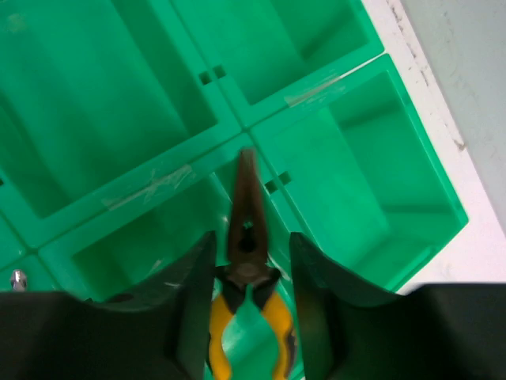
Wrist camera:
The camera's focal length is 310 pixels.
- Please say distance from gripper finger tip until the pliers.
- 1.4cm
